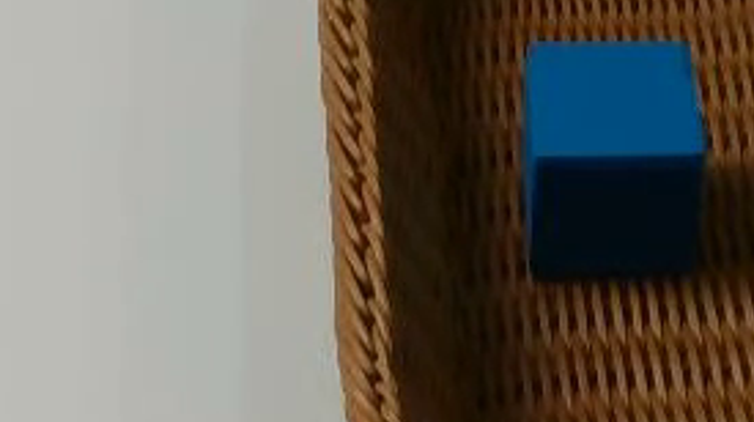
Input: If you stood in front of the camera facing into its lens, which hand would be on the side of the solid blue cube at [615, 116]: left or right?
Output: Left.
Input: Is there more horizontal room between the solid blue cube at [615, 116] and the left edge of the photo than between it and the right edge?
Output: Yes.
